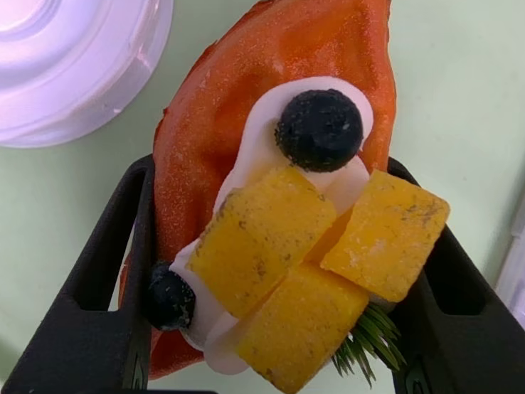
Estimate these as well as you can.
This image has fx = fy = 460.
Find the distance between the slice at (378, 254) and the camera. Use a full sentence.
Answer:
From the viewpoint of this photo, the slice at (378, 254) is 8.1 centimetres away.
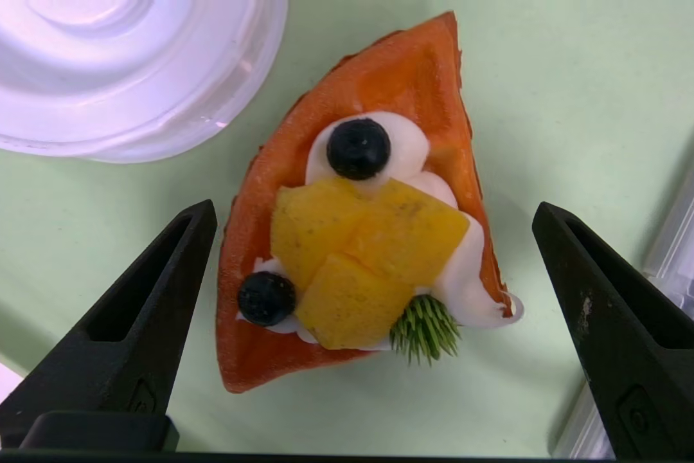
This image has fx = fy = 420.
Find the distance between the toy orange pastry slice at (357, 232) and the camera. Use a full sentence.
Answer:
From the viewpoint of this photo, the toy orange pastry slice at (357, 232) is 8.3 centimetres away.
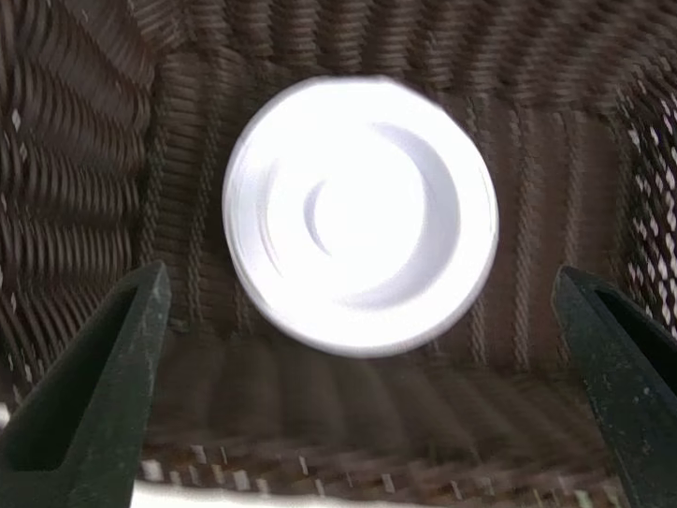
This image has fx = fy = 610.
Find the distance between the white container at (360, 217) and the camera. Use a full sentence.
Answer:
From the viewpoint of this photo, the white container at (360, 217) is 25.6 centimetres away.
